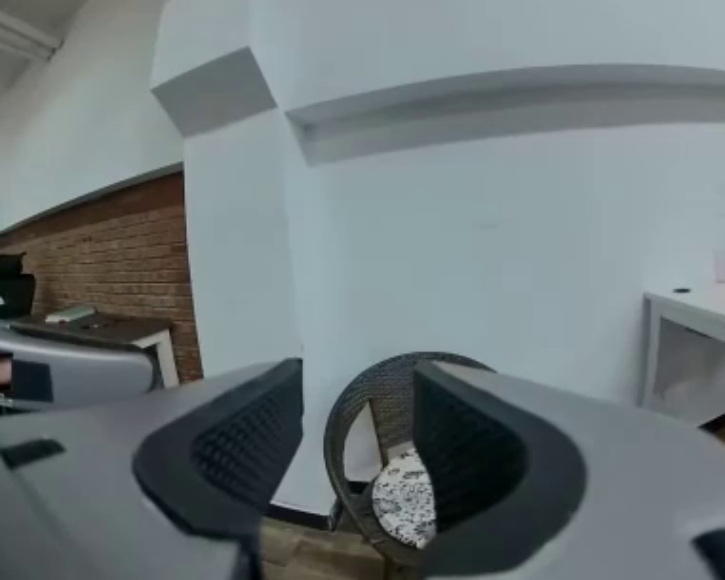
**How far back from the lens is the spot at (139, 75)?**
approx. 92 centimeters

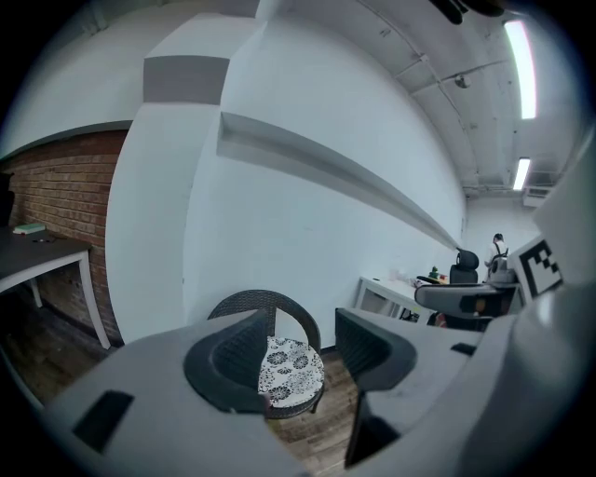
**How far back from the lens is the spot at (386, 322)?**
approx. 7 centimeters

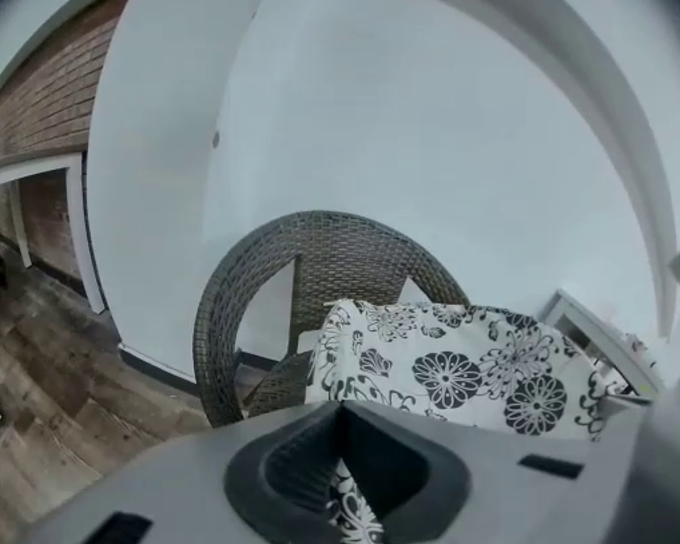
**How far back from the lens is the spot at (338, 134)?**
approx. 36 centimeters

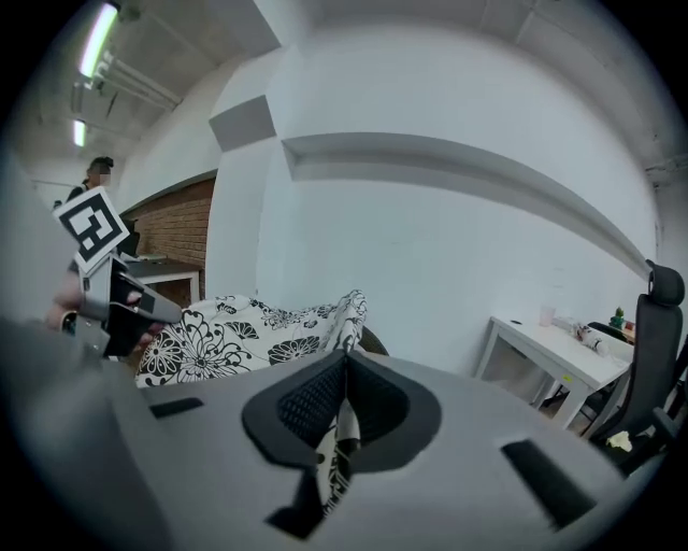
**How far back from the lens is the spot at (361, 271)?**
approx. 71 centimeters

